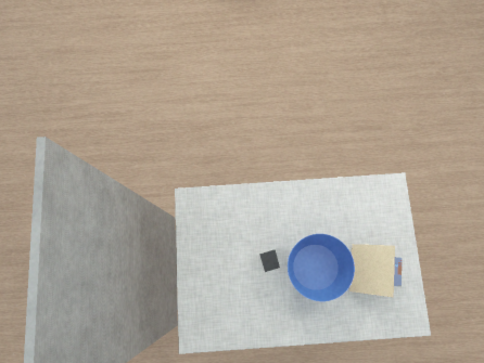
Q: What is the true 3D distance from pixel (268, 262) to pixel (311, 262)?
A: 158 mm
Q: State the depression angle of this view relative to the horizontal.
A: 75 degrees
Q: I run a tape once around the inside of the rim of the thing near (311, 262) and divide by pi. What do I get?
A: 219 mm
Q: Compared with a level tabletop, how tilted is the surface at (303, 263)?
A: 0 degrees
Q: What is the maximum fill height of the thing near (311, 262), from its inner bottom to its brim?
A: 100 mm
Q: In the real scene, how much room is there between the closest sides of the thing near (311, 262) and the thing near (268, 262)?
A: 42 mm
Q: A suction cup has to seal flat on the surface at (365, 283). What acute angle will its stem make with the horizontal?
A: 49 degrees
